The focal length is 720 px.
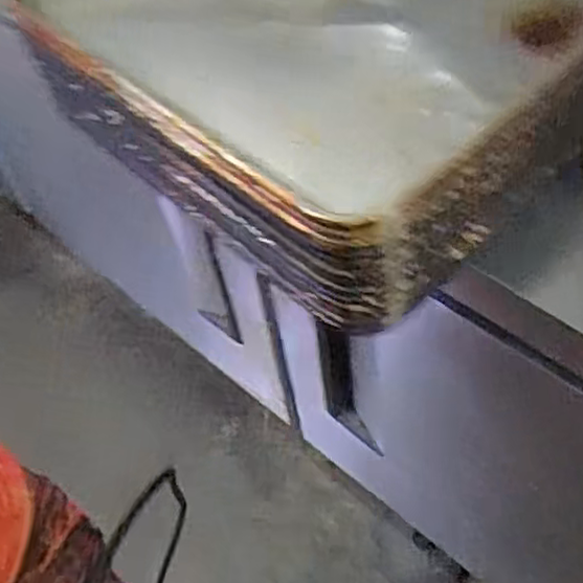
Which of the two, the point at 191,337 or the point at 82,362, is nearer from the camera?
the point at 191,337

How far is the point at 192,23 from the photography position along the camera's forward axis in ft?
2.075

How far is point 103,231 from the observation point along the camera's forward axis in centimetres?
127.4

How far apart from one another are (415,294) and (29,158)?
1093 mm

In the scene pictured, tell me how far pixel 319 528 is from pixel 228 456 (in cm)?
25.8

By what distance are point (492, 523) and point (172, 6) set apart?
83.4 centimetres

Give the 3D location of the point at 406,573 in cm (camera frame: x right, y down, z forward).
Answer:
(18.4, 44.7, 115.0)

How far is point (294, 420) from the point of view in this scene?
1125 millimetres

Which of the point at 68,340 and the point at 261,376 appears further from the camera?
the point at 68,340

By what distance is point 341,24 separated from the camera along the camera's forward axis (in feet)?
1.877

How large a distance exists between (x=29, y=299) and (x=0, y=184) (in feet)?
0.875

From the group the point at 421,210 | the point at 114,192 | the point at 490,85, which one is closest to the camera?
the point at 421,210

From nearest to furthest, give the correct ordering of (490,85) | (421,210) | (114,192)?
1. (421,210)
2. (490,85)
3. (114,192)

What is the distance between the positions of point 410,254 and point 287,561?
93.1cm

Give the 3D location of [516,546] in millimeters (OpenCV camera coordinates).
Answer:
(336, 381, 1060)

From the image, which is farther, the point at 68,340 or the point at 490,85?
the point at 68,340

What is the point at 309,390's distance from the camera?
3.433 ft

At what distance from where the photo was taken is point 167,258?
1143 mm

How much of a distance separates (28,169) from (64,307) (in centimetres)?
36.9

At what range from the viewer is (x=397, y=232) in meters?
0.414

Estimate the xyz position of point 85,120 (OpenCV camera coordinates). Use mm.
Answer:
(-163, -137, 598)

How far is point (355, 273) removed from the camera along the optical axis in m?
0.434

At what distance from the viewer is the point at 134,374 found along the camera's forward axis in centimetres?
161.9
